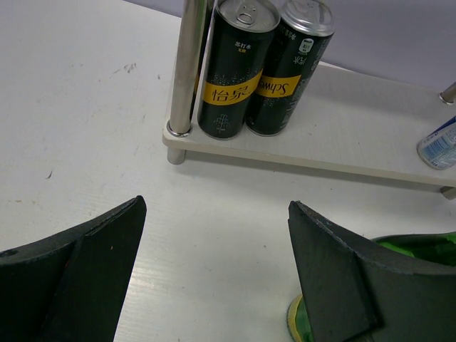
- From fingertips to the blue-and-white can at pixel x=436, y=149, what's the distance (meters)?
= 0.374
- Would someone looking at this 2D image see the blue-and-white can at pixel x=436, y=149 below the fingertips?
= no
